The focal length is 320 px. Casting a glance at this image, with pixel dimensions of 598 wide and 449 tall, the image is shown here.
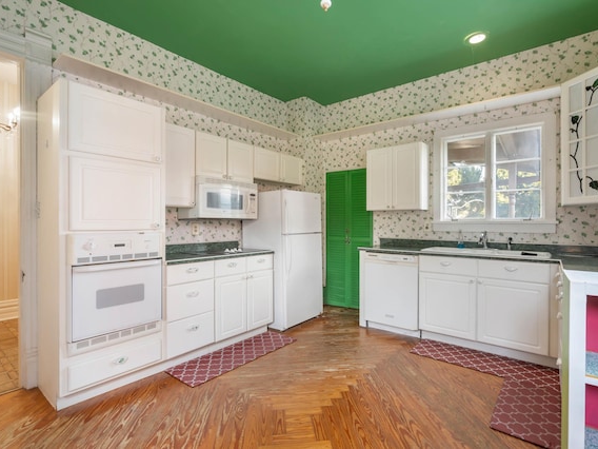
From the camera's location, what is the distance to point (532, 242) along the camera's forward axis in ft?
10.8

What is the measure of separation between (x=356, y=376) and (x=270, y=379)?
0.72 m

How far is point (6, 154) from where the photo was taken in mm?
4202

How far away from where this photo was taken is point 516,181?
346 centimetres

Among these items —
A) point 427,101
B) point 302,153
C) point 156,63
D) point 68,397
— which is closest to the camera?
point 68,397

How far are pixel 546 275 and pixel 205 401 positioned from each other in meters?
2.95

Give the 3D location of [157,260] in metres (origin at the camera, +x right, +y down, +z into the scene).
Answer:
(-1.16, 0.30, 2.64)

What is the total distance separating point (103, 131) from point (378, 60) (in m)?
2.86

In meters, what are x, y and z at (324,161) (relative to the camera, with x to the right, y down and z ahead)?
(0.41, -0.98, 4.94)

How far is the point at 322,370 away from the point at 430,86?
11.6ft

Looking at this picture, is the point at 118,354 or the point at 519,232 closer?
the point at 118,354

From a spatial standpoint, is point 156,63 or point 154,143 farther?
point 156,63

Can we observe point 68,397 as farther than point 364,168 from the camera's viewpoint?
No

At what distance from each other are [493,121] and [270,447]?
3.80 metres

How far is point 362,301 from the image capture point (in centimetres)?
388

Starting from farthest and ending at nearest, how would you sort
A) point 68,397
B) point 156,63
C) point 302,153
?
point 302,153 > point 156,63 > point 68,397

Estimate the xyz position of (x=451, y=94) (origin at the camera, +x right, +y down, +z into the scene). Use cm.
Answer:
(184, -157, 379)

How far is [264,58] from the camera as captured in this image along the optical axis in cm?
354

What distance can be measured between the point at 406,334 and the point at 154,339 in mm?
2603

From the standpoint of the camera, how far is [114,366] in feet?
7.93

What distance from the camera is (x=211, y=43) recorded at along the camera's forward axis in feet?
10.7

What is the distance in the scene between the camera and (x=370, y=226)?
4.44 m

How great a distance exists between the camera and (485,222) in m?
3.55
